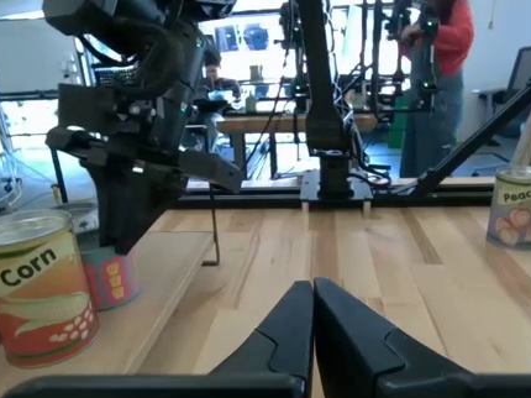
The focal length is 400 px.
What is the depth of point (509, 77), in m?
3.631
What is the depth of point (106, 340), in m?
0.320
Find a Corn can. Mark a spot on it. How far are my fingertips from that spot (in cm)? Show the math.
Where the fingertips would meet: pixel (310, 296), depth: about 11.0 cm
Corn can: pixel (24, 251), depth: about 26.2 cm
Forward = object depth - fingertip depth = 26.2 - 11.0 = 15.2 cm
Right of the fingertips: about -17.5 cm
Down from the fingertips: about -0.2 cm
Total distance = sqrt(forward^2 + right^2 + down^2) = sqrt(15.2^2 + (-17.5)^2 + (-0.2)^2) = 23.2 cm
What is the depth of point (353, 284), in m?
0.465
